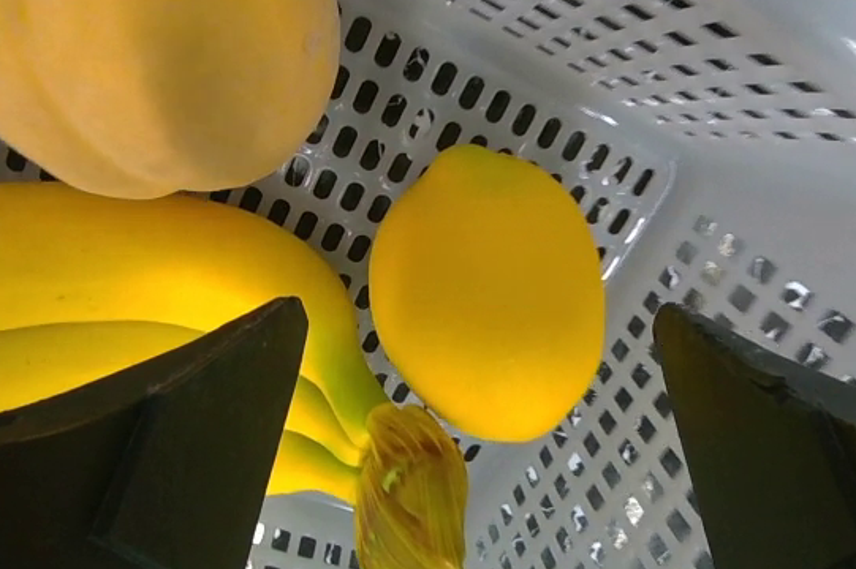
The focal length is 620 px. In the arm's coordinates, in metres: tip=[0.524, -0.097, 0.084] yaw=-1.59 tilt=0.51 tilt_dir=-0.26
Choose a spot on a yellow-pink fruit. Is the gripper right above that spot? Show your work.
Yellow-pink fruit: at (154, 8)
Going straight down, the gripper lands at: (458, 222)
Gap right in the picture ≈ -0.060 m
Gap up in the picture ≈ 0.070 m
Picture right, in the arm's axes = (cos(yaw), sin(yaw)) = (cos(-1.59), sin(-1.59)) = (-0.019, -1.000)
Picture up, in the arm's axes = (-sin(yaw), cos(yaw)) = (1.000, -0.019)
Move = gap right × picture right + gap up × picture up = -0.060 × (-0.019, -1.000) + 0.070 × (1.000, -0.019) = (0.071, 0.059) m
New position = tip + move = (0.524, -0.097) + (0.071, 0.059) = (0.595, -0.038) m
Length of the move = √(0.071² + 0.059²) = 0.092 m
Lined up (within 0.02 m)? 0.092 ≥ 0.02, so no
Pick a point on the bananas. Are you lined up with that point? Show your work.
Bananas: at (138, 275)
Going straight down, the gripper lands at: (458, 222)
Gap right in the picture ≈ -0.088 m
Gap up in the picture ≈ 0.002 m
Picture right, in the arm's axes = (cos(yaw), sin(yaw)) = (cos(-1.59), sin(-1.59)) = (-0.019, -1.000)
Picture up, in the arm's axes = (-sin(yaw), cos(yaw)) = (1.000, -0.019)
Move = gap right × picture right + gap up × picture up = -0.088 × (-0.019, -1.000) + 0.002 × (1.000, -0.019) = (0.004, 0.088) m
New position = tip + move = (0.524, -0.097) + (0.004, 0.088) = (0.528, -0.009) m
Length of the move = √(0.004² + 0.088²) = 0.088 m
Lined up (within 0.02 m)? 0.088 ≥ 0.02, so no
